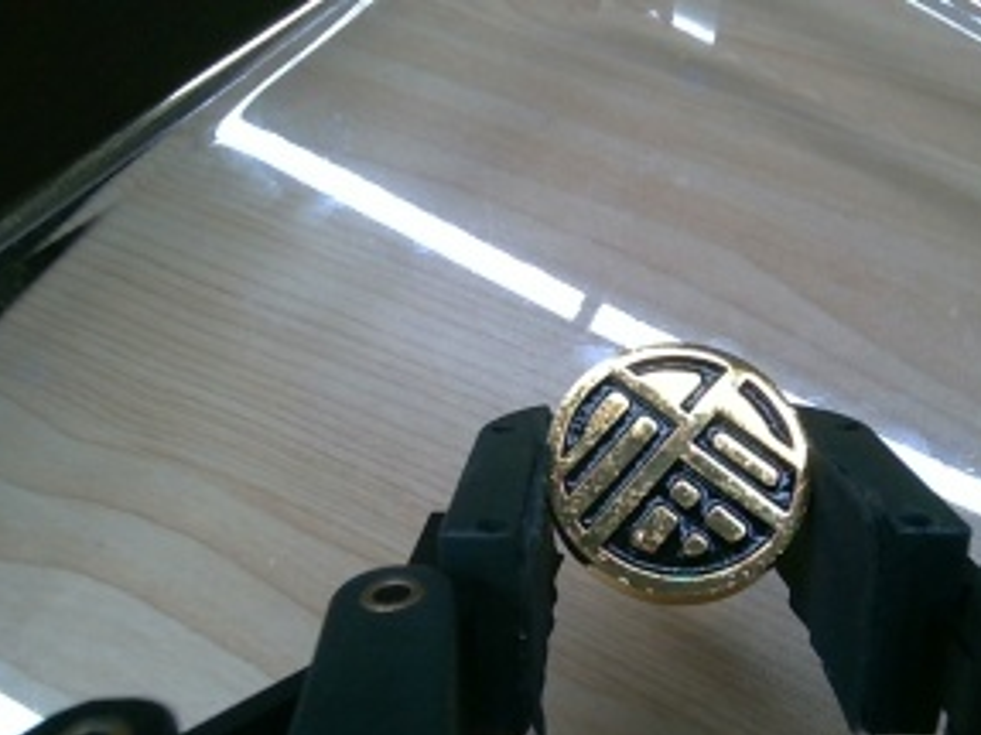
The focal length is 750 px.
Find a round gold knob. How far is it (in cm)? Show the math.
Pixel: (678, 439)
Endpoints: (678, 346), (678, 599)
Span in the image = 599 - 346 = 253 px
Physical span ≈ 3.1 cm
Distance from the camera = focal length · physical span / span in the image = 750 · 3.1 / 253 = 9.2 cm
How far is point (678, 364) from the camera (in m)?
0.093
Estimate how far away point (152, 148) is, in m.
0.192
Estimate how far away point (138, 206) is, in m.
0.185
